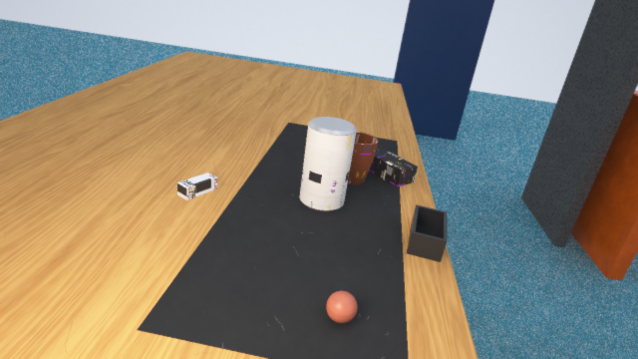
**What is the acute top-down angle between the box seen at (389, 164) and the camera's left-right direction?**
52°

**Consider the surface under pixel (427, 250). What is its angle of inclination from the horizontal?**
90°

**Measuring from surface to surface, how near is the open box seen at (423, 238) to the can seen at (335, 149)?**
10 centimetres

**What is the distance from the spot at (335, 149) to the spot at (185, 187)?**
21 centimetres

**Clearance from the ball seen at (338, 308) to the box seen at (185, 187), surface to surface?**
27 centimetres

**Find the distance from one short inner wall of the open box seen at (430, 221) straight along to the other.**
7 centimetres

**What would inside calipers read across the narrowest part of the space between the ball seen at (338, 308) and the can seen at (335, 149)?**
19 centimetres

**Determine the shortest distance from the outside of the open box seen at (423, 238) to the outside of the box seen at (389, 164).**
11 centimetres

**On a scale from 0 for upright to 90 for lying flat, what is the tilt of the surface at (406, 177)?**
0°

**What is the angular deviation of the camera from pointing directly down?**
65°

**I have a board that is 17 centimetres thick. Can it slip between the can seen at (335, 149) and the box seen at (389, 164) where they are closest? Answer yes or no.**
no

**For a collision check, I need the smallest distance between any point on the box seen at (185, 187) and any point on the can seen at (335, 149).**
12 centimetres

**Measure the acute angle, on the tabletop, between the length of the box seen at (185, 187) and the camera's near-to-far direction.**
34°

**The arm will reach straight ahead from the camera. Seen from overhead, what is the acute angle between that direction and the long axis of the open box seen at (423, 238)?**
12°

